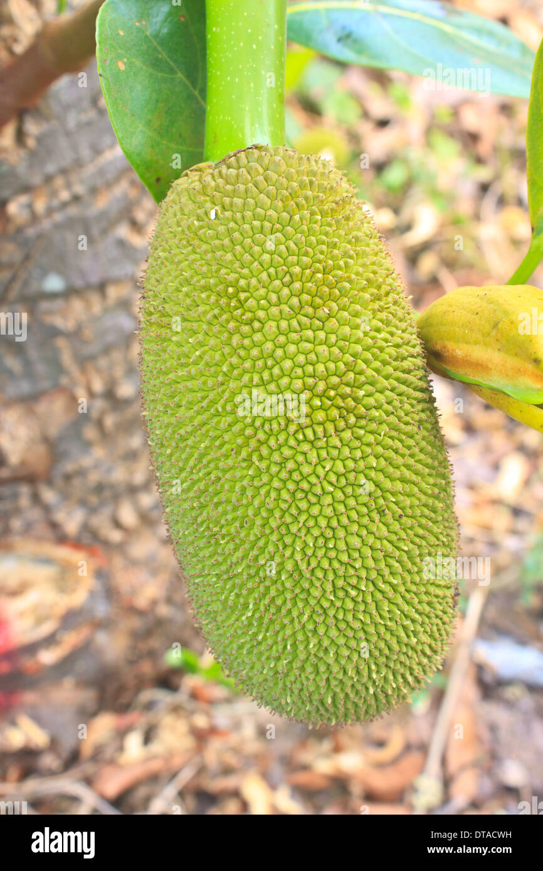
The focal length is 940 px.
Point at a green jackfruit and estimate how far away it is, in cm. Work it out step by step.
Pixel: (297, 437)
Opposite edges: (241, 154), (354, 720)
Size in the image = √((354 - 241)² + (720 - 154)²) = 577 px
Physical size ≈ 31.5 cm
Depth = focal length × physical size / size in the image = 940 × 31.5 / 577 = 51.3 cm
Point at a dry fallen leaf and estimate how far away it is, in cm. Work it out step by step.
Pixel: (391, 777)
Opposite edges: (364, 789), (424, 761)
Size in the image = √((424 - 364)² + (789 - 761)²) = 66 px
Physical size ≈ 6.6 cm
Depth = focal length × physical size / size in the image = 940 × 6.6 / 66 = 94.0 cm
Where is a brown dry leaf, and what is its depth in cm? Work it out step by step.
Pixel: (464, 743)
Opposite edges: (464, 804), (471, 663)
Size in the image = √((471 - 464)² + (804 - 663)²) = 141 px
Physical size ≈ 14.9 cm
Depth = focal length × physical size / size in the image = 940 × 14.9 / 141 = 99.3 cm
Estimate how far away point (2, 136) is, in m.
0.694
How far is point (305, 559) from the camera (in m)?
0.502
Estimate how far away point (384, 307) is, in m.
0.516
